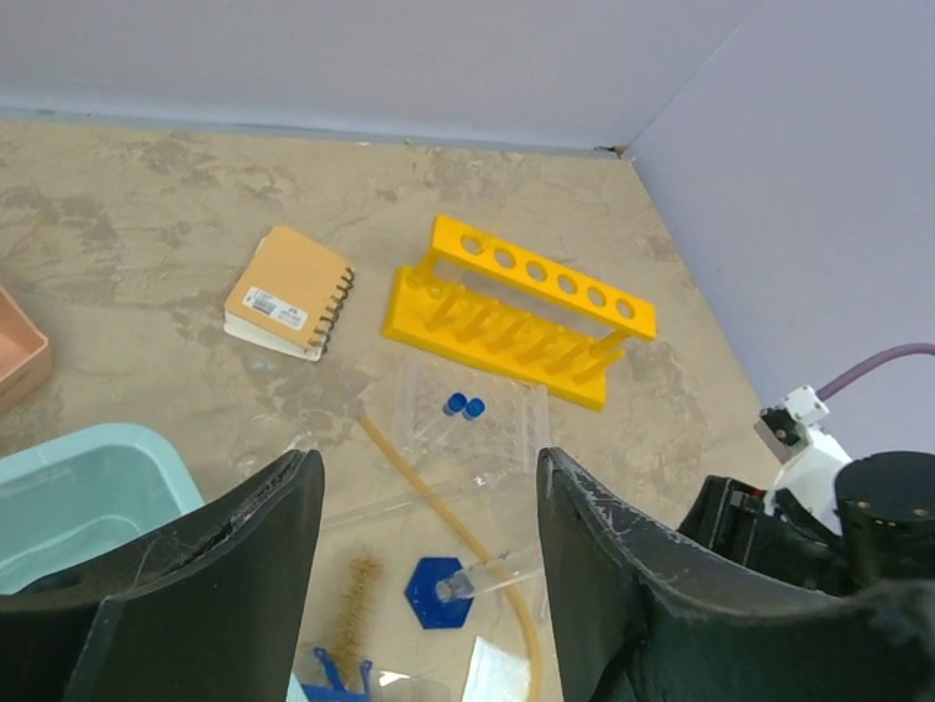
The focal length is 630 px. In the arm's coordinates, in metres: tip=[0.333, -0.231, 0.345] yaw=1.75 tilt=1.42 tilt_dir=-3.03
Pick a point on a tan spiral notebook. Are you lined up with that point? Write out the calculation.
Tan spiral notebook: at (303, 275)
Where the gripper would land if lowered vertically: (227, 649)
Offset right in the picture ≈ 0.003 m
Offset up in the picture ≈ 0.290 m
Picture right, in the arm's axes = (cos(yaw), sin(yaw)) = (cos(1.75), sin(1.75)) = (-0.178, 0.984)
Picture up, in the arm's axes = (-sin(yaw), cos(yaw)) = (-0.984, -0.178)
Move = offset right × picture right + offset up × picture up = 0.003 × (-0.178, 0.984) + 0.290 × (-0.984, -0.178) = (-0.286, -0.049) m
Goal = tip + move = (0.333, -0.231) + (-0.286, -0.049) = (0.047, -0.280) m
Distance to move = √((-0.286)² + (-0.049)²) = 0.290 m
Lined up (within 0.02 m)? 0.290 ≥ 0.02, so no
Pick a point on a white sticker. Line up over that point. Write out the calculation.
White sticker: at (275, 309)
Where the gripper would land if lowered vertically: (227, 649)
Offset right in the picture ≈ -0.014 m (measured parallel to the ground, though from here the point appears right of the landing spot)
Offset up in the picture ≈ 0.250 m
Picture right, in the arm's axes = (cos(yaw), sin(yaw)) = (cos(1.75), sin(1.75)) = (-0.178, 0.984)
Picture up, in the arm's axes = (-sin(yaw), cos(yaw)) = (-0.984, -0.178)
Move = offset right × picture right + offset up × picture up = -0.014 × (-0.178, 0.984) + 0.250 × (-0.984, -0.178) = (-0.244, -0.058) m
Goal = tip + move = (0.333, -0.231) + (-0.244, -0.058) = (0.089, -0.289) m
Distance to move = √((-0.244)² + (-0.058)²) = 0.251 m
Lined up before moving (within 0.02 m)? 0.251 ≥ 0.02, so no
